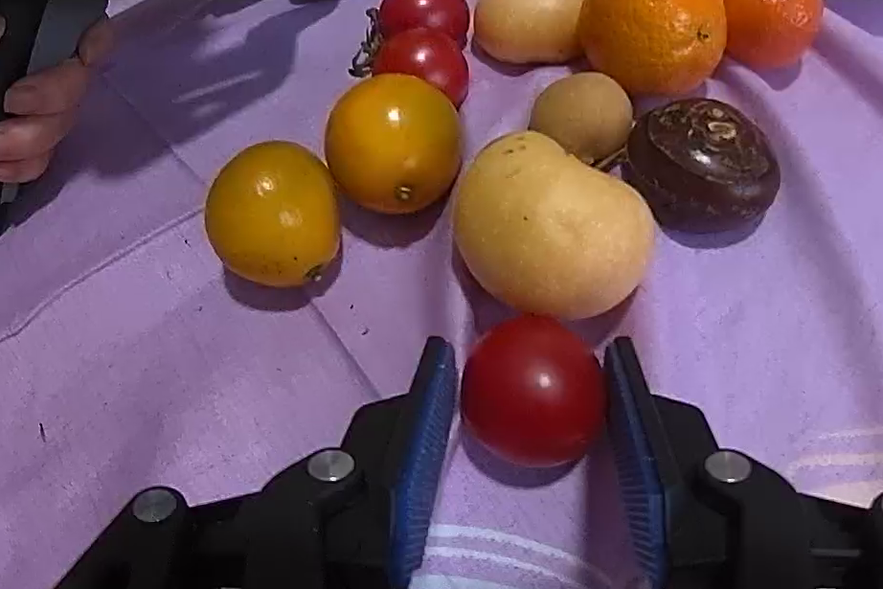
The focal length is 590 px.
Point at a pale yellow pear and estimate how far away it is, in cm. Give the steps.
Pixel: (549, 227)
Endpoints: (459, 180), (637, 287)
Size in pixels = √((637 - 459)² + (287 - 180)²) = 208 px
Physical size ≈ 4.7 cm
Distance from the camera = focal length × physical size / size in pixels = 590 × 4.7 / 208 = 13.3 cm
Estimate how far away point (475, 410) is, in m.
0.111
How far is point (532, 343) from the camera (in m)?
0.113
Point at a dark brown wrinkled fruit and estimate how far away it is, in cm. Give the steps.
Pixel: (699, 164)
Endpoints: (668, 103), (731, 230)
Size in pixels = √((731 - 668)² + (230 - 103)²) = 142 px
Physical size ≈ 4.0 cm
Distance from the camera = focal length × physical size / size in pixels = 590 × 4.0 / 142 = 16.6 cm
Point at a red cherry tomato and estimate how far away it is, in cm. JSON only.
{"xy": [533, 389], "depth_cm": 10.7}
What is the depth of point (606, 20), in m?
0.172
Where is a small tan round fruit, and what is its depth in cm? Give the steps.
Pixel: (580, 116)
Endpoints: (545, 89), (627, 139)
Size in pixels = √((627 - 545)² + (139 - 89)²) = 96 px
Physical size ≈ 2.8 cm
Distance from the camera = focal length × physical size / size in pixels = 590 × 2.8 / 96 = 17.2 cm
